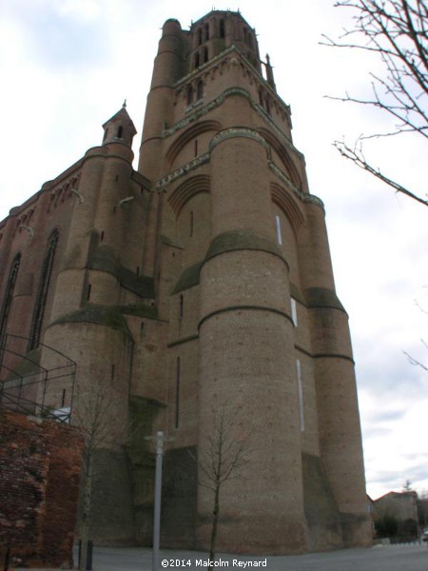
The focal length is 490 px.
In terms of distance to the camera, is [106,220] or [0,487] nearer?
[0,487]

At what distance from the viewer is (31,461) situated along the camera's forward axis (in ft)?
28.4

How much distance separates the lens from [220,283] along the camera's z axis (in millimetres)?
17734

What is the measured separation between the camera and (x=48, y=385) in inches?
686

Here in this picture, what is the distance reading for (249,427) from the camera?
14.8m

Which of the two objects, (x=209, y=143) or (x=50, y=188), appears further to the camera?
(x=50, y=188)

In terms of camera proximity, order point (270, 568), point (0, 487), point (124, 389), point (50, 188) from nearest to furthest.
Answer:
point (0, 487) < point (270, 568) < point (124, 389) < point (50, 188)

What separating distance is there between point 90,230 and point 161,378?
24.0ft

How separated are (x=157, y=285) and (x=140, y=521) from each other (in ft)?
32.9

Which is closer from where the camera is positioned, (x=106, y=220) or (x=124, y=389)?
(x=124, y=389)

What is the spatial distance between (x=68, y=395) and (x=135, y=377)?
3256 mm

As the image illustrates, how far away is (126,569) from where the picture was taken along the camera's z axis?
9922 mm

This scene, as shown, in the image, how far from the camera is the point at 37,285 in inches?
976

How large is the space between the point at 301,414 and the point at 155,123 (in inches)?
793

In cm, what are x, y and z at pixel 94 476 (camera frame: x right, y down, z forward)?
(-379, 606, 1547)

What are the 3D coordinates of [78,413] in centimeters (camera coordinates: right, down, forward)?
(-455, 429, 1633)

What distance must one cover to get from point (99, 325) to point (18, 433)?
9927mm

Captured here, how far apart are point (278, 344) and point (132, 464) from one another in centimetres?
659

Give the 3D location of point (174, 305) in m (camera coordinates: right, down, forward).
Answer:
(-1.74, 0.86, 21.47)

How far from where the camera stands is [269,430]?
582 inches

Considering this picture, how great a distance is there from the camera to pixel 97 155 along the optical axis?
24609 millimetres

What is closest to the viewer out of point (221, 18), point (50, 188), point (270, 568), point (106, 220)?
point (270, 568)

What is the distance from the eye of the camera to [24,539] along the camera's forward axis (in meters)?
8.05
